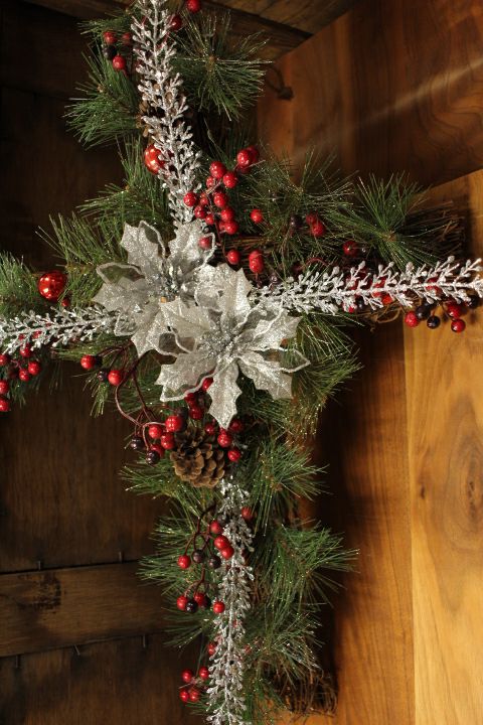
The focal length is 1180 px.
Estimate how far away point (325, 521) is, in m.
1.19
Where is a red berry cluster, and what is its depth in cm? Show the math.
Location: (204, 558)
Endpoints: (192, 613), (214, 519)
Apparent span = √((214 − 192)² + (613 − 519)²) = 97 px
Real span ≈ 8.7 cm
Distance from the camera = focal length × real span ÷ apparent span = 1180 × 8.7 ÷ 97 = 105.8 cm
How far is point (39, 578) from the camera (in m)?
1.19
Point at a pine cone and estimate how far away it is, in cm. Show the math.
Location: (198, 460)
Endpoints: (183, 435), (215, 484)
Apparent span = √((215 − 183)² + (484 − 435)²) = 59 px
Real span ≈ 5.1 cm
Distance from the camera = focal length × real span ÷ apparent span = 1180 × 5.1 ÷ 59 = 102.0 cm
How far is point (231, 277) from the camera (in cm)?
93.9
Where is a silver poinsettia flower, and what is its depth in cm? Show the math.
Location: (227, 343)
Endpoints: (161, 311), (294, 372)
Apparent span = √((294 − 161)² + (372 − 311)²) = 146 px
Real span ≈ 11.8 cm
Distance from the camera = focal length × real span ÷ apparent span = 1180 × 11.8 ÷ 146 = 95.4 cm
